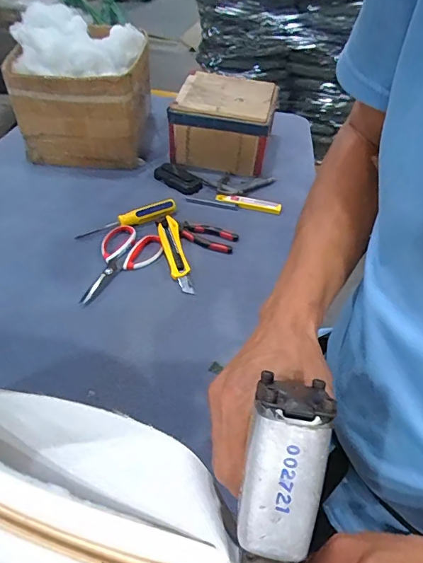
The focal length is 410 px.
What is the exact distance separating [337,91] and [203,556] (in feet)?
7.425

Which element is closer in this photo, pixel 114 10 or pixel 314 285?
pixel 314 285

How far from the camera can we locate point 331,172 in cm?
36.8

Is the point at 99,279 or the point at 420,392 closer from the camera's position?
the point at 420,392

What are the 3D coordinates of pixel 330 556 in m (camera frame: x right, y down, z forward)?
(0.075, 0.174, 0.259)

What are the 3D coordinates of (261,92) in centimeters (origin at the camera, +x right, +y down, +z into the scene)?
(11.3, -43.2, 94.1)

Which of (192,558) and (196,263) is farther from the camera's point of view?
(196,263)

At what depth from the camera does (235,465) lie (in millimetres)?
252

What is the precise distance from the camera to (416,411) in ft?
0.941

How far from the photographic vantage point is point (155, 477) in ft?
0.940

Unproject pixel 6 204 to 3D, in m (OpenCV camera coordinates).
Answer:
(-0.401, -0.152, 0.805)

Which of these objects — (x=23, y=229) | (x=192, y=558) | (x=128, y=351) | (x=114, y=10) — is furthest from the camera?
(x=114, y=10)

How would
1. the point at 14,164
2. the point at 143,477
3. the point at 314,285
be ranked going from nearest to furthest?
the point at 143,477 < the point at 314,285 < the point at 14,164

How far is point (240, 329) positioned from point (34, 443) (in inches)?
14.60

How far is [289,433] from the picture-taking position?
0.214 meters

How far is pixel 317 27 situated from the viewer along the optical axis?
1.904 meters

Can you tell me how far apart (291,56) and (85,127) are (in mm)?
1438

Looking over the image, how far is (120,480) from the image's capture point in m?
0.290

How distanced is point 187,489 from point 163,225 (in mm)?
554

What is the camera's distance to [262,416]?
21.7cm

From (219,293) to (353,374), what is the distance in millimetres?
366

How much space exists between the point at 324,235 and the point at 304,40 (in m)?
1.929

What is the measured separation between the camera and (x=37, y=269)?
27.65 inches
